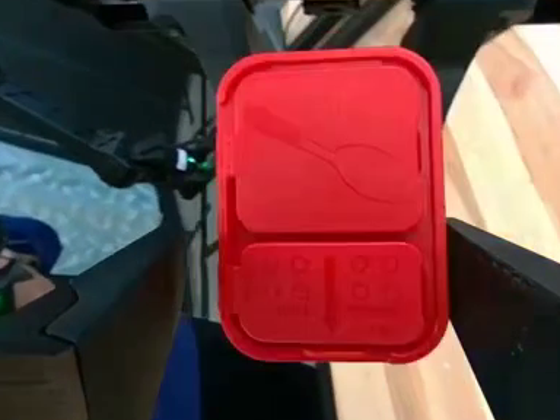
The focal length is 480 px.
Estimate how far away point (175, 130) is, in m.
3.177
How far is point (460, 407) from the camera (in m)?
0.327
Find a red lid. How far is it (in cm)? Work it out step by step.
Position in the image: (333, 293)
Edge pixels: (327, 51), (334, 358)
Size in pixels = √((334 - 327)² + (358 - 51)²) = 307 px
Physical size ≈ 6.2 cm
Depth = focal length · physical size / size in pixels = 480 · 6.2 / 307 = 9.7 cm
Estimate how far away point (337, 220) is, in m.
0.095
